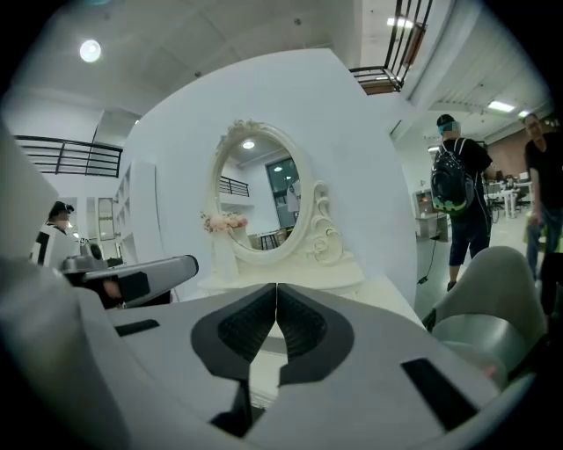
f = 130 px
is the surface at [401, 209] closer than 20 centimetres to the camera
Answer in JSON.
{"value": false}
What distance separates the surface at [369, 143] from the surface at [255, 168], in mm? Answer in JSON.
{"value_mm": 526}
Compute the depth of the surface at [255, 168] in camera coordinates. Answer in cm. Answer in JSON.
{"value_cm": 63.2}
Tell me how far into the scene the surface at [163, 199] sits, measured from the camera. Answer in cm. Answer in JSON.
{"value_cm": 86.9}
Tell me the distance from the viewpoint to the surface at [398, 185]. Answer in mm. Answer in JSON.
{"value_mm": 407}
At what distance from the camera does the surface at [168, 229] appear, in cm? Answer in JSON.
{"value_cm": 86.0}
